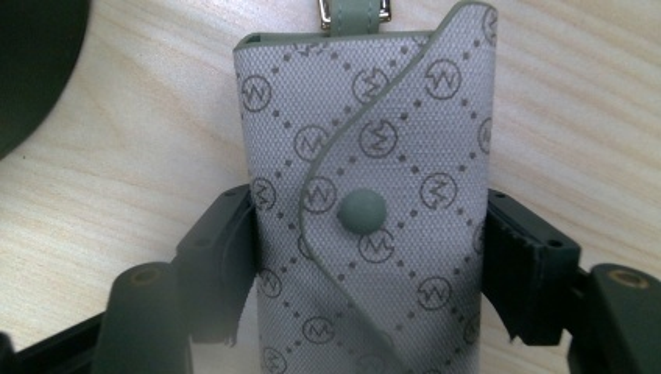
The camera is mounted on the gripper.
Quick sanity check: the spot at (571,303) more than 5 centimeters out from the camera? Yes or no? yes
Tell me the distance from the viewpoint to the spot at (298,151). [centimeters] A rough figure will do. 7 centimeters or so.
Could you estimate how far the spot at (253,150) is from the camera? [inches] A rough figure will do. 3 inches from the camera.
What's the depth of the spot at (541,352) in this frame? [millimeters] I'd say 110 millimeters.
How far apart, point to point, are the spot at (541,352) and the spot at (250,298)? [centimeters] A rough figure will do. approx 10 centimeters
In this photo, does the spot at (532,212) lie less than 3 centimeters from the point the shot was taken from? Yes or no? no
